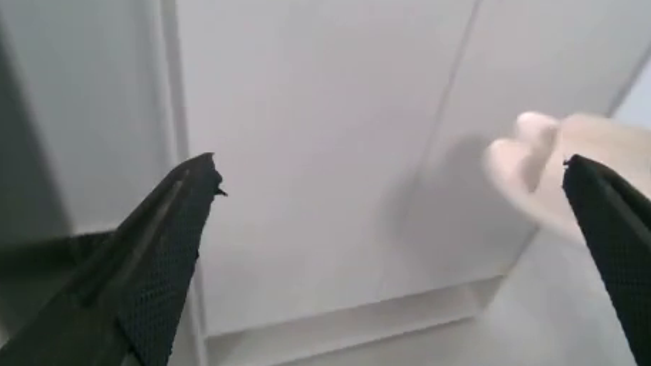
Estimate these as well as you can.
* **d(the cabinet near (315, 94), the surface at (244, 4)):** 10.6 centimeters
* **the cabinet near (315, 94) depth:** 42.8 centimeters
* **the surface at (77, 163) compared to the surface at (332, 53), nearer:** the surface at (332, 53)
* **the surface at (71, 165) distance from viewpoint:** 73.3 centimeters
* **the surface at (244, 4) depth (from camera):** 35.2 centimeters
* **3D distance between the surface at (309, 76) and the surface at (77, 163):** 48.8 centimeters
